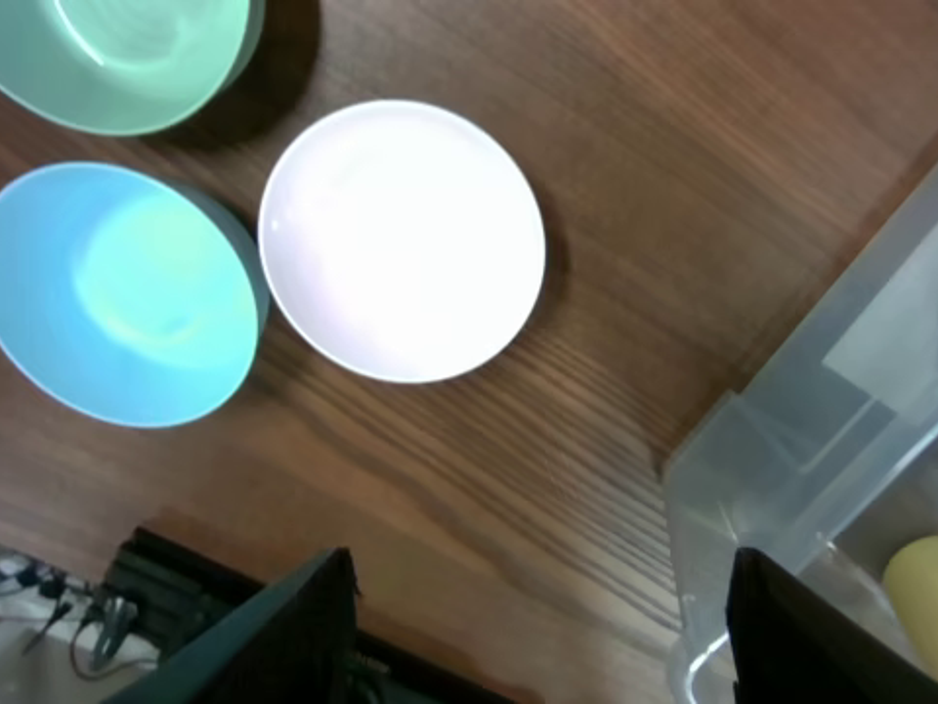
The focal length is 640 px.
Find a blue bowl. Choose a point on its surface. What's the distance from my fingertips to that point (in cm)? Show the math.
Where the fingertips would meet: at (540, 578), depth ~ 9.5 cm
Blue bowl: at (118, 274), depth ~ 30.9 cm
Ahead = object depth - fingertip depth = 30.9 - 9.5 = 21.4 cm
Right of the fingertips ~ -20.9 cm
Down from the fingertips ~ -7.3 cm
Straight-line distance = sqrt(ahead**2 + right**2 + down**2) = sqrt(21.4**2 + (-20.9)**2 + (-7.3)**2) = 30.8 cm
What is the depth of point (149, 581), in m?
0.360
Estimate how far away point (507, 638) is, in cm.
40.2
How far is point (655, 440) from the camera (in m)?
0.352
